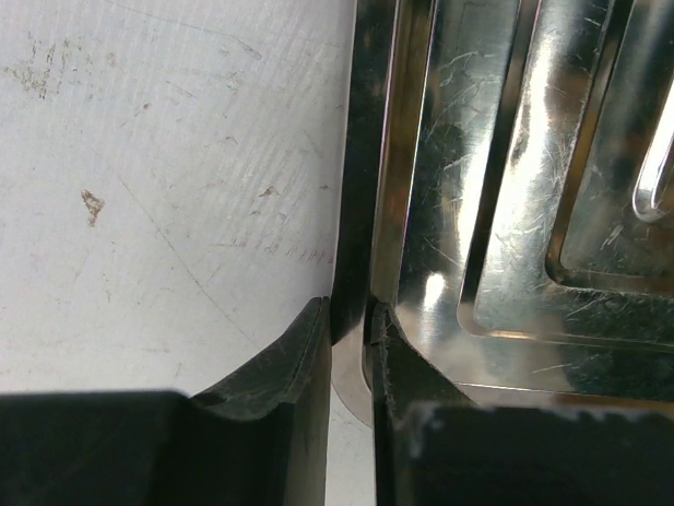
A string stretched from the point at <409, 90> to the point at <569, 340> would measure 0.096 m.
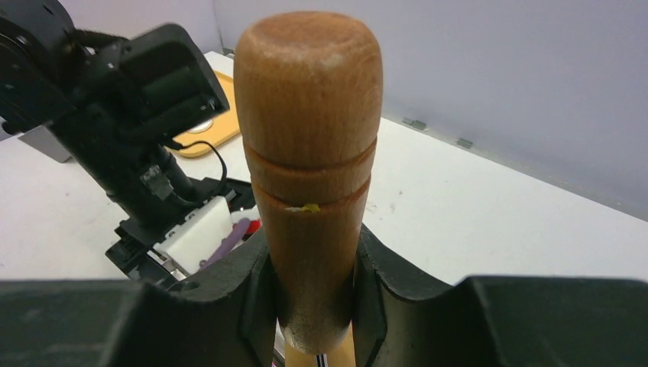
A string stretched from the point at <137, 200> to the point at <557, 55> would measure 0.530 m.
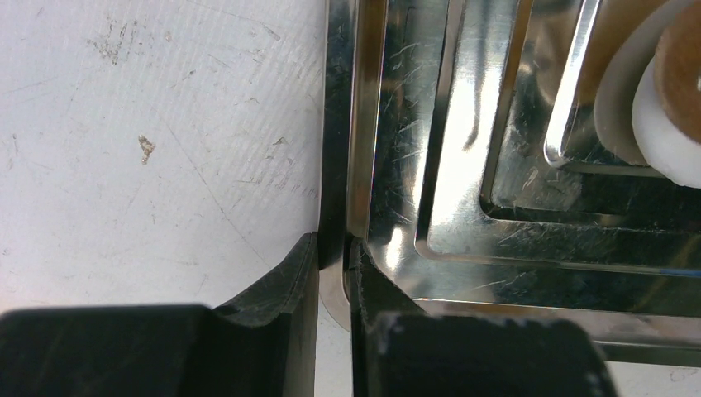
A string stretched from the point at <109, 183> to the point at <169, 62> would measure 0.058 m.
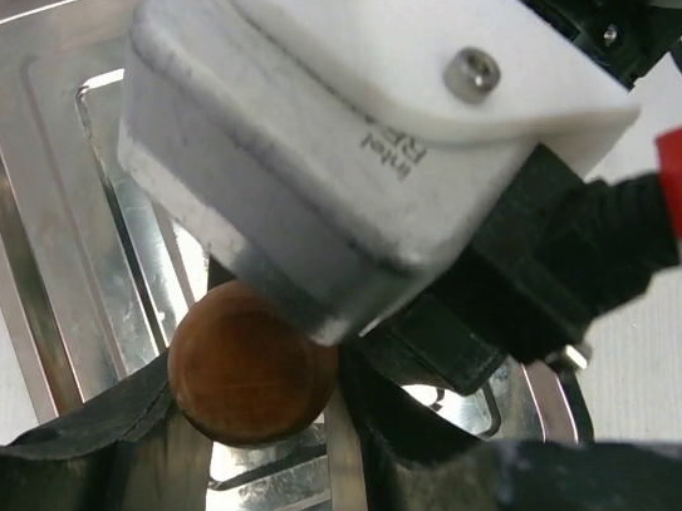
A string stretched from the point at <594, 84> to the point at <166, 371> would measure 0.083 m.
